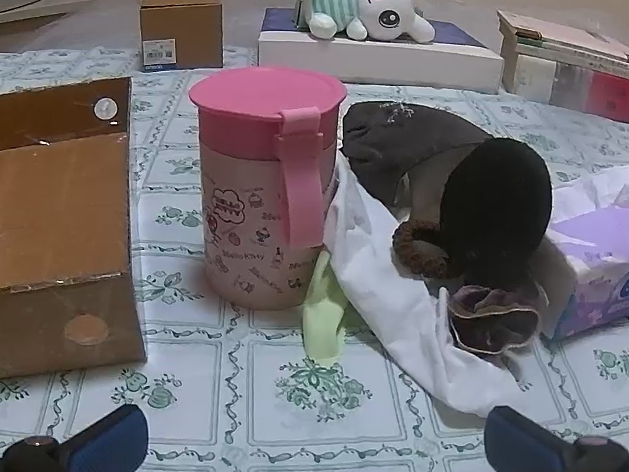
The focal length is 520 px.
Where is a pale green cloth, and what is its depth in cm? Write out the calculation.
Pixel: (324, 317)
Opposite edges: (316, 363), (332, 269)
Size in pixels = sqrt((332 - 316)^2 + (363 - 269)^2) = 95 px
True size ≈ 5.8 cm
Distance from the camera = focal length * true size / size in pixels = 520 * 5.8 / 95 = 31.7 cm
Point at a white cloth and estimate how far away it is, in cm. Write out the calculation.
Pixel: (388, 296)
Opposite edges: (369, 327), (425, 285)
Size in pixels = sqrt((425 - 369)^2 + (327 - 285)^2) = 70 px
True size ≈ 4.4 cm
Distance from the camera = focal length * true size / size in pixels = 520 * 4.4 / 70 = 32.7 cm
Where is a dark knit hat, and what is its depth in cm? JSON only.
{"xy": [496, 205], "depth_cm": 29.2}
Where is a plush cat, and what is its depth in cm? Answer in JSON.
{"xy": [373, 3], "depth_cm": 64.2}
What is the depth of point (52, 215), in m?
0.39
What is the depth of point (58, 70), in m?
0.69
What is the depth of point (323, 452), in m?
0.26
